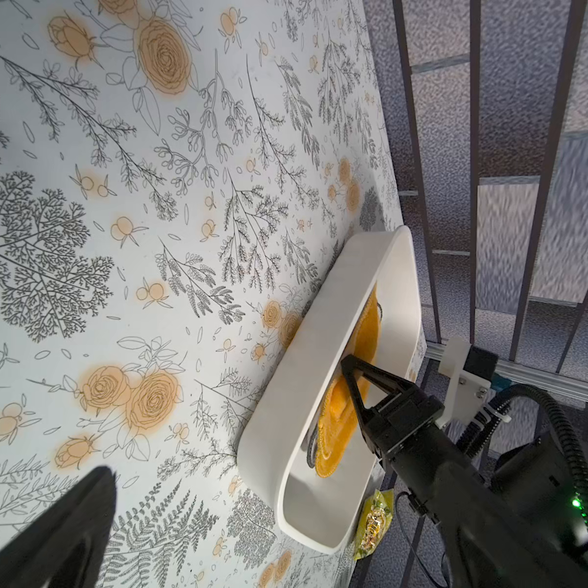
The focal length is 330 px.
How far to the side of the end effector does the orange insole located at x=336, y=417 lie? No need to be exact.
Right: 3 in.

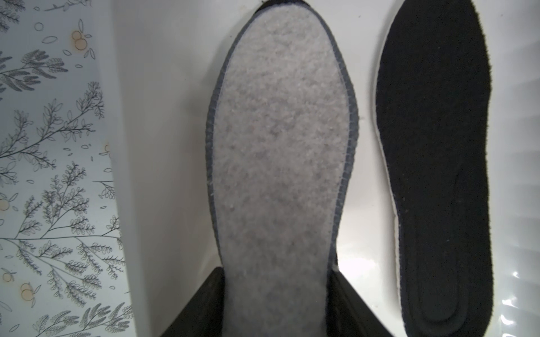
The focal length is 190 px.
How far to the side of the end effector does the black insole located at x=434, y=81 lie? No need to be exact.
Right: 4 in.

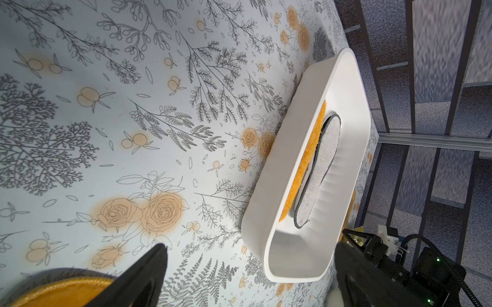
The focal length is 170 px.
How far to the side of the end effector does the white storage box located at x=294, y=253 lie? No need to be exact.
Right: 4 in.

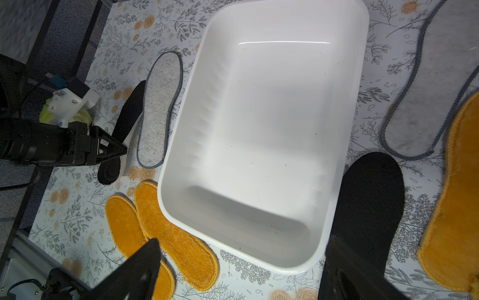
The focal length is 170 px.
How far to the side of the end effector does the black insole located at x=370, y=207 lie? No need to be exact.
Right: 7 in.

